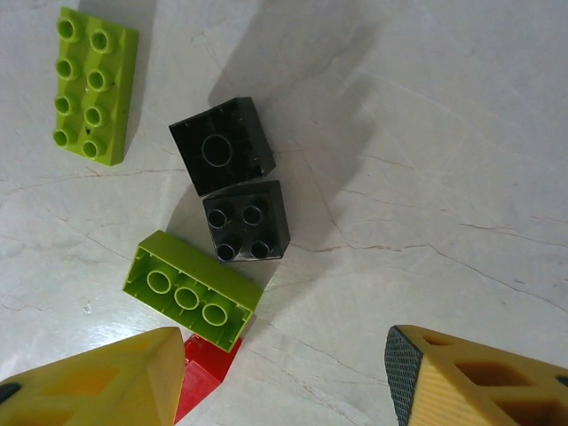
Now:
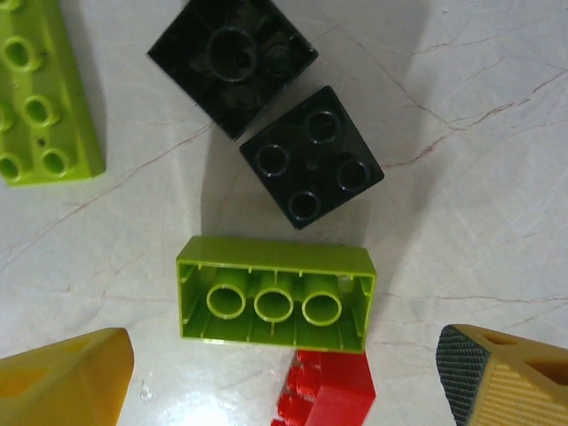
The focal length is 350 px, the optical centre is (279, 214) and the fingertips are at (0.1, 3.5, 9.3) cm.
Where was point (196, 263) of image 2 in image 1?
[149, 252]
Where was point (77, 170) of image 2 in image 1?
[103, 159]
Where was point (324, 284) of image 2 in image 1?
[222, 301]
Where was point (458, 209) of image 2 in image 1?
[333, 293]
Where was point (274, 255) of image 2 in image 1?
[200, 269]
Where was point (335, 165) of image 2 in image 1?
[253, 239]
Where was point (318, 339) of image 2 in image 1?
[205, 331]
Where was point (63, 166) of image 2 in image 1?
[95, 153]
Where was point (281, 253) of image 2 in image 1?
[205, 270]
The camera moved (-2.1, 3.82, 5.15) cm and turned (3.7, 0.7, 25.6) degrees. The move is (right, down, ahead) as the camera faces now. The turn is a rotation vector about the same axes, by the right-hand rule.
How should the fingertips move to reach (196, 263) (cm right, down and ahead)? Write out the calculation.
In image 1: (149, 252)
Lens distortion: small
With the camera's turn undone = (149, 252) rotated by (-3.7, -0.7, -25.6) degrees = (177, 329)
Disparity in y = 329 - 263 = 66 px
Pixels from centre = 329 - 214 = 115 px
Depth = (focal length * move down - pixels from centre * move ahead) / disparity = (350 * 3.82 - 115 * 5.15) / 66 = (1337 - 592.25) / 66 = 744.75 / 66 = 11.3 cm
Right of the camera = (x - centre x) * depth / focal length = (196 - 279) * 11.3 / 350 = -2.7 cm
Down from the camera = (y - centre y) * depth / focal length = (263 - 214) * 11.3 / 350 = 1.6 cm
From the fingertips = (right, down, depth) - fingertips = (-2.7, 1.6, 11.3) - (0.1, 3.5, 9.3) = (-2.8, -1.9, 2.0) cm
Would the fingertips close on that exact spot? no
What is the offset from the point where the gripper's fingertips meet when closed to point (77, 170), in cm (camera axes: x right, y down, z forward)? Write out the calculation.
In image 1: (103, 159)
Lens distortion: small
With the camera's turn undone = (103, 159) rotated by (-3.7, -0.7, -25.6) degrees = (96, 264)
Disparity in y = 264 - 170 = 94 px
Pixels from centre = 264 - 214 = 50 px
Depth = (focal length * move down - pixels from centre * move ahead) / disparity = (350 * 3.82 - 50 * 5.15) / 94 = (1337 - 257.5) / 94 = 1079.5 / 94 = 11.5 cm
Right of the camera = (x - centre x) * depth / focal length = (77 - 279) * 11.5 / 350 = -6.6 cm
Down from the camera = (y - centre y) * depth / focal length = (170 - 214) * 11.5 / 350 = -1.4 cm
From the fingertips = (right, down, depth) - fingertips = (-6.6, -1.4, 11.5) - (0.1, 3.5, 9.3) = (-6.7, -4.9, 2.2) cm
Would the fingertips close on that exact spot? no
